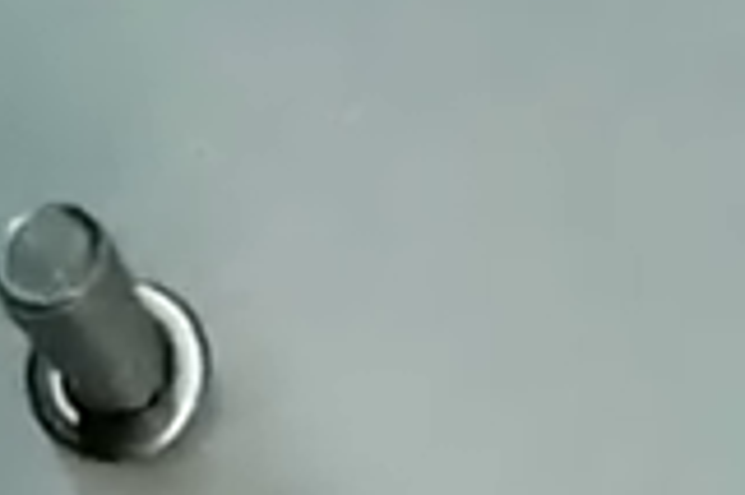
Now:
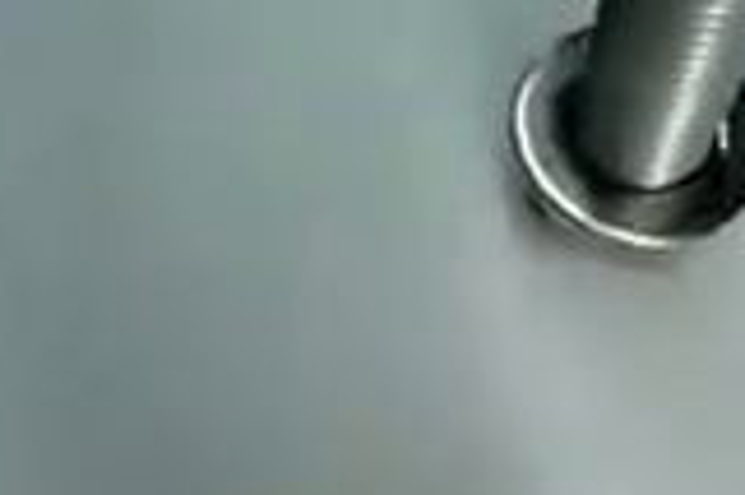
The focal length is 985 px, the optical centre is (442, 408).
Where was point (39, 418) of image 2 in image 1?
out of view
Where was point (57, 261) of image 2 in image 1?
out of view
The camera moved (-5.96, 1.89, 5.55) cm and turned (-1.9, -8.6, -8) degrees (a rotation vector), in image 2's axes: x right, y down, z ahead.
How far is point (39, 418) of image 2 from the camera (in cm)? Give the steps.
In image 1: out of view, so can't triangulate
Depth ≈ 14.0 cm
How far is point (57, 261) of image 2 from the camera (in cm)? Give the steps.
In image 1: out of view, so can't triangulate
Depth ≈ 14.6 cm
